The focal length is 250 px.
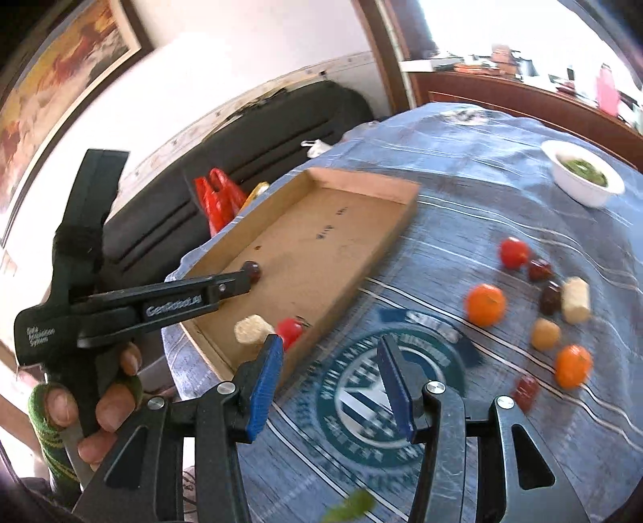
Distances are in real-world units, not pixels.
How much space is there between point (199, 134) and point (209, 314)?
1301mm

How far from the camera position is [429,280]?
229 mm

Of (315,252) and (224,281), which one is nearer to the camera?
(224,281)

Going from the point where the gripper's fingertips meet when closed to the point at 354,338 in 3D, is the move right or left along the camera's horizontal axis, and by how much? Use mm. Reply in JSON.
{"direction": "right", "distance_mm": 23}

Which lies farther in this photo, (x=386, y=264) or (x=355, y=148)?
(x=355, y=148)

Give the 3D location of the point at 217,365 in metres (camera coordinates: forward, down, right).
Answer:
(0.204, 0.082, -0.104)

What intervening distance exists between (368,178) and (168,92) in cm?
141.9

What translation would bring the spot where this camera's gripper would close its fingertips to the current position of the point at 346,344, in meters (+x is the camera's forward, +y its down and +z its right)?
(0.085, 0.024, 0.015)

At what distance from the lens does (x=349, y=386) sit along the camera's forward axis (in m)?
0.19

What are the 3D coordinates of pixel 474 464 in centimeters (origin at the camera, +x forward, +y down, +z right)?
(11.4, 13.3, 10.3)

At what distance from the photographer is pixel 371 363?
0.643 ft

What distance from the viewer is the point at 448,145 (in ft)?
1.27

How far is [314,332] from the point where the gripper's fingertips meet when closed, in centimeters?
8.0

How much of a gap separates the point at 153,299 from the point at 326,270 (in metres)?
0.20

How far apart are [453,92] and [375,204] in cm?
91.6

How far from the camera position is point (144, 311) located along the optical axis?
0.09 m

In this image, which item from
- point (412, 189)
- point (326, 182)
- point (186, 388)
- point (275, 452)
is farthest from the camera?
point (326, 182)

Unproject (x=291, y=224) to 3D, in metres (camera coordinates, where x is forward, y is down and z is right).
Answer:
(0.355, -0.076, -0.054)

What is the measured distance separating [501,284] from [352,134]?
3.322 ft

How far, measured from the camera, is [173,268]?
114.0cm

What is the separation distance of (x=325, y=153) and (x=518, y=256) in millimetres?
438

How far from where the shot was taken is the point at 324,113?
1.09 m

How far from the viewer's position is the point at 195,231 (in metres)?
1.11

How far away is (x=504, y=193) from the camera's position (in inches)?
9.91

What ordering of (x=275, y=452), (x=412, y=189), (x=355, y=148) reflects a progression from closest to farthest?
(x=275, y=452)
(x=412, y=189)
(x=355, y=148)

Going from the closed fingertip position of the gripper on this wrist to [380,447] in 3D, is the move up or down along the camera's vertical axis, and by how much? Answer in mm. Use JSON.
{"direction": "down", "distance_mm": 89}
